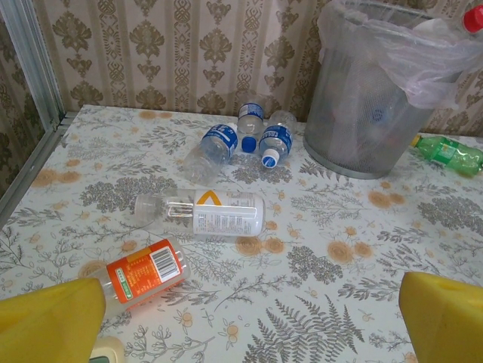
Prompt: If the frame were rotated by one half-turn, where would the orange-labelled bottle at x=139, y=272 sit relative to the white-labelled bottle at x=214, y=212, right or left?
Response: right

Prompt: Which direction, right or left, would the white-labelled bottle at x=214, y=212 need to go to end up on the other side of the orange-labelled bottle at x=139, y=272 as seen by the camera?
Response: left

